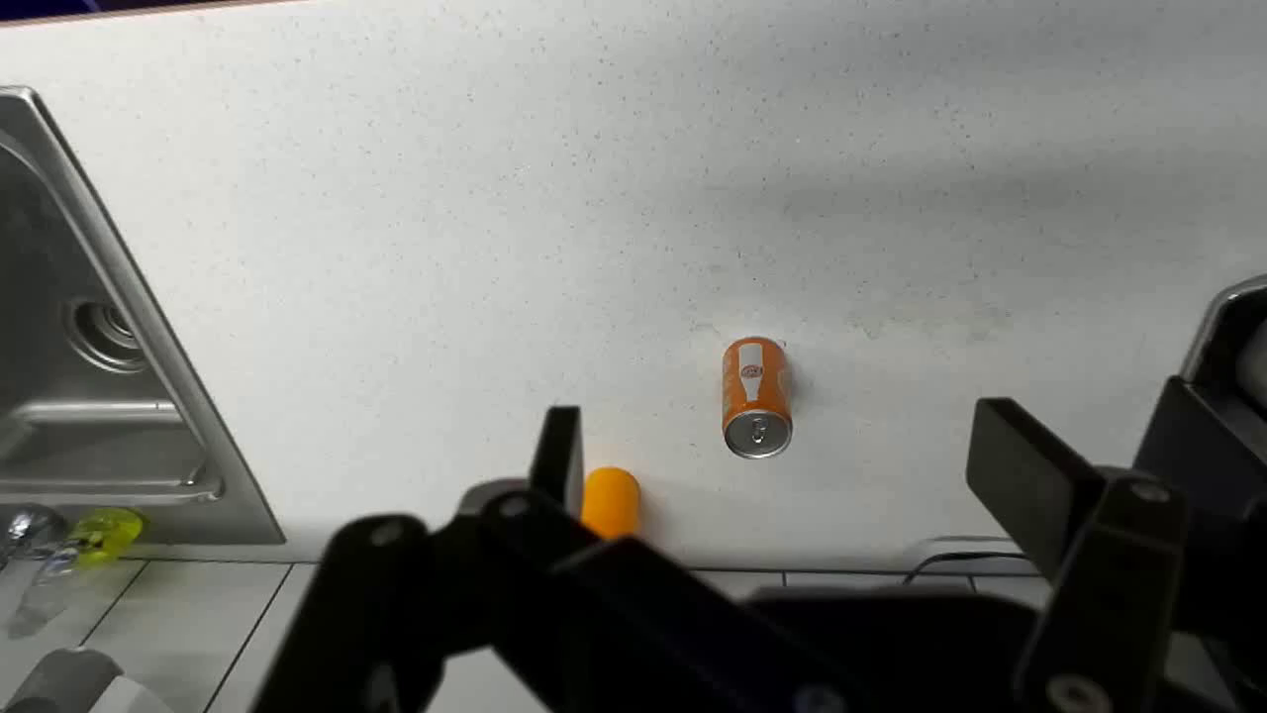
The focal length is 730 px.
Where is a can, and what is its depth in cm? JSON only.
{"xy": [754, 362], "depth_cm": 60.5}
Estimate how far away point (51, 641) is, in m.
0.81
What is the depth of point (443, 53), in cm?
53.0
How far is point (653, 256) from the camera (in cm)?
60.2
